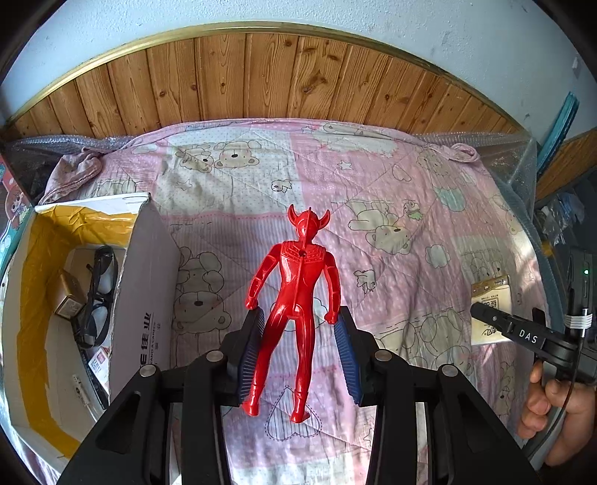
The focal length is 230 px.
Operator: I need to know: is the tissue pack at [488, 299] nearer the camera than the wood-panelled wall at [283, 78] is?
Options: Yes | No
Robot: Yes
Operator: How far away from the viewer does the pink bear quilt at [391, 209] sit?
Options: 38 cm | 137 cm | 72 cm
Robot: 38 cm
Operator: Would you say the open white cardboard box at [143, 291] sits under 10 cm away from the camera?
Options: Yes | No
Robot: No
Operator: How far is the spot at [153, 177] from me, looking through this camera?
Options: 33 cm | 17 cm | 67 cm
Robot: 33 cm
Operator: I want to know how far the spot at [330, 131] is from the camera.
Options: 76 cm | 45 cm
Robot: 45 cm
Operator: quick check: the spot at [340, 139] or the spot at [490, 288] closer to cam?
Options: the spot at [340, 139] | the spot at [490, 288]
Robot: the spot at [490, 288]
